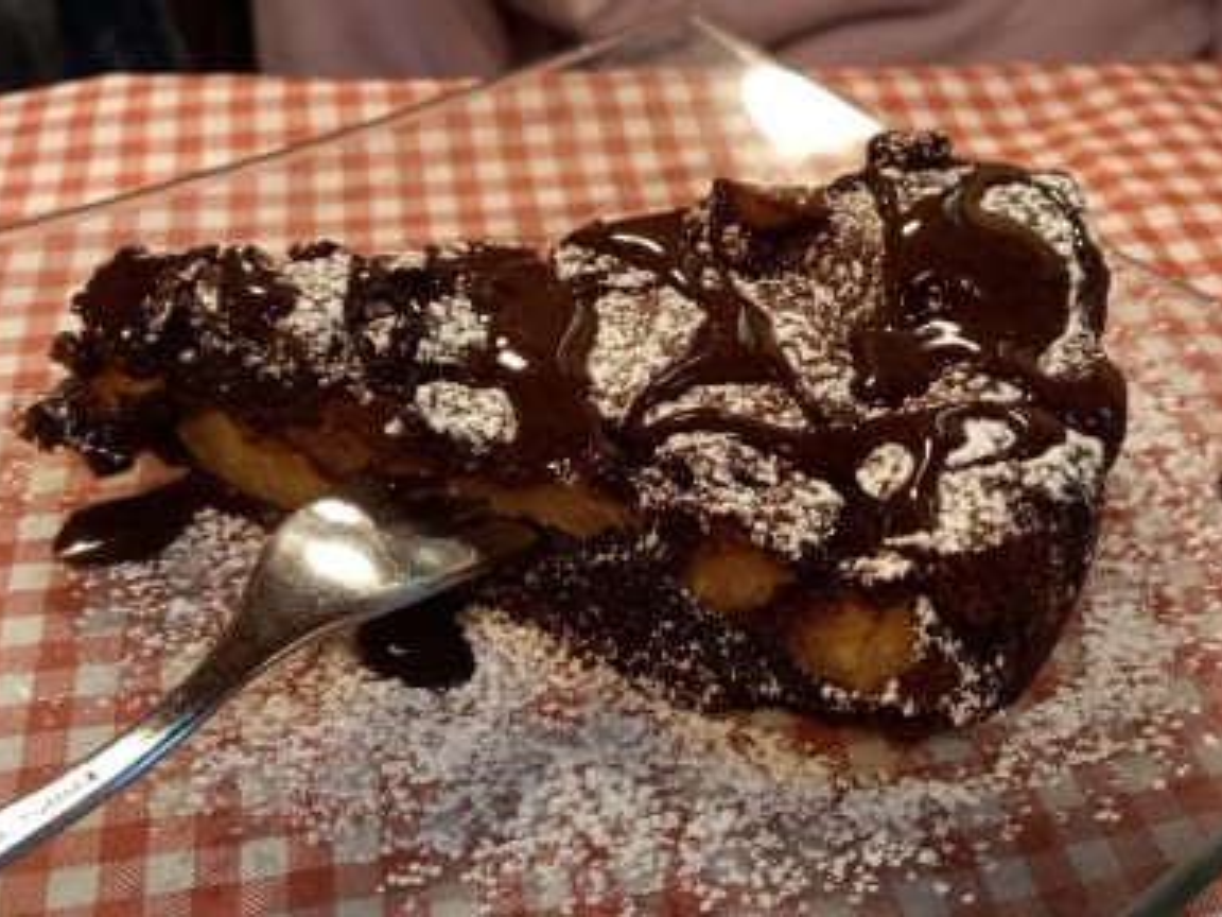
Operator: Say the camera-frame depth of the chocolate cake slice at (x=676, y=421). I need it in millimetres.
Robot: 294
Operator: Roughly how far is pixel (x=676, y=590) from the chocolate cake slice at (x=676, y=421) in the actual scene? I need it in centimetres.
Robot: 1.9
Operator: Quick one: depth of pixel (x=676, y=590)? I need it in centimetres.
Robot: 29.9
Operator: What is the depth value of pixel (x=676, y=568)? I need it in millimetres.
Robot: 296
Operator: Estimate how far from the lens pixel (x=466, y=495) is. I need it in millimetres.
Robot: 302
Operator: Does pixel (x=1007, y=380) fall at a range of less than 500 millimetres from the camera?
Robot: Yes
